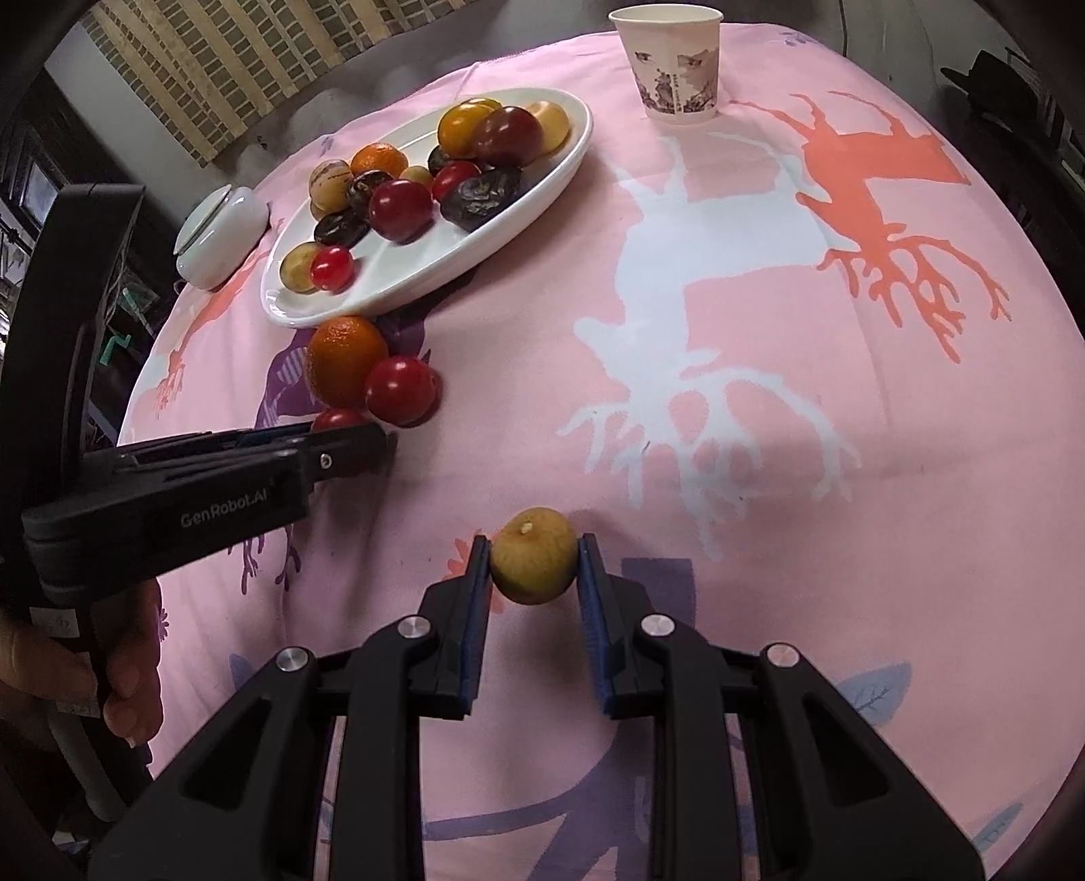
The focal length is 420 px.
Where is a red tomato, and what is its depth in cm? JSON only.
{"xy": [401, 387], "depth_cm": 16.3}
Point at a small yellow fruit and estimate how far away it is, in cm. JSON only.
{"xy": [533, 551], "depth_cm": 10.3}
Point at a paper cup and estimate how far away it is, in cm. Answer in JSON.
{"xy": [676, 96], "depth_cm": 18.6}
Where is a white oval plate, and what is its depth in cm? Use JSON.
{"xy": [382, 267], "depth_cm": 23.0}
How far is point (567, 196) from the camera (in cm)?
20.8
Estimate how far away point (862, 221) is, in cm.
13.1
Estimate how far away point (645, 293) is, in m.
0.166
